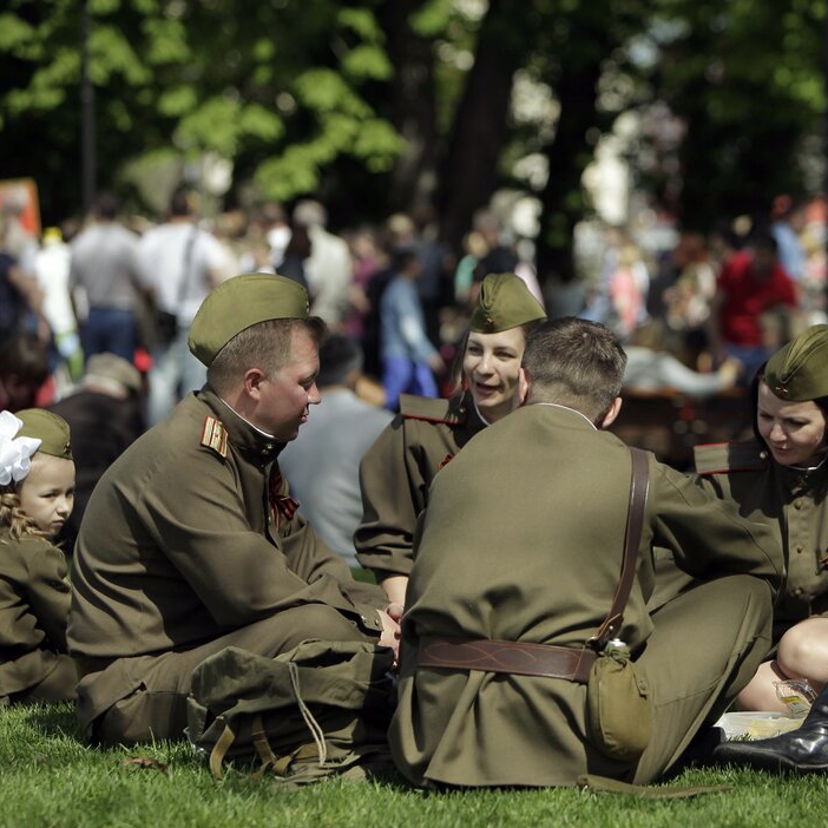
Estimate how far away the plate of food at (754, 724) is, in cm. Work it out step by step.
Edge pixels: (715, 725), (802, 723)
Actual size ≈ 28.5 cm
Size in the image = √((802 − 715)² + (725 − 723)²) = 87 px
Focal length ≈ 3900 px
Depth = focal length × actual size ÷ size in the image = 3900 × 28.5 ÷ 87 = 1277.6 cm
